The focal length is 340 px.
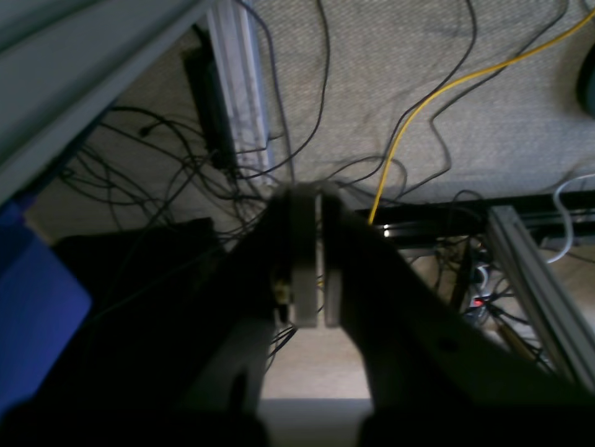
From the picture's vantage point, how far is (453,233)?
78.8cm

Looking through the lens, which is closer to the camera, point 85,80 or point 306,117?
point 85,80

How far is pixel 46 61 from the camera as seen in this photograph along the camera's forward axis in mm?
152

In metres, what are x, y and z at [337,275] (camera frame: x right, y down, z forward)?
(0.011, 0.015, 0.094)

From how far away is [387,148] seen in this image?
2.264ft

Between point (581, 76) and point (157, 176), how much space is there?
0.843 metres

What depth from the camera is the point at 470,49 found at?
55.3cm

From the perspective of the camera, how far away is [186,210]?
0.830 m

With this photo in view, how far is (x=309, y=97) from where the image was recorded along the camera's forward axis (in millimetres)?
623

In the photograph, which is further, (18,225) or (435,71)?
(435,71)

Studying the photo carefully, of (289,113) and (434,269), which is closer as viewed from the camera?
(289,113)

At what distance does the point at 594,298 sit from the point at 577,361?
2.265ft

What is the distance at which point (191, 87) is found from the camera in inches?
24.18

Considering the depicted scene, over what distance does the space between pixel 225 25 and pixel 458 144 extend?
19.10 inches

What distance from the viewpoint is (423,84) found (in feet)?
1.961

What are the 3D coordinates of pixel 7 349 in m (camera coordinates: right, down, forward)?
(-0.094, 0.041, 0.115)

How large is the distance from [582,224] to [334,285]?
36.58 inches

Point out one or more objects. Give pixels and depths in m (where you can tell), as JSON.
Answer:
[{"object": "aluminium frame rail", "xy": [544, 298], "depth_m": 0.571}, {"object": "yellow cable", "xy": [393, 148]}]
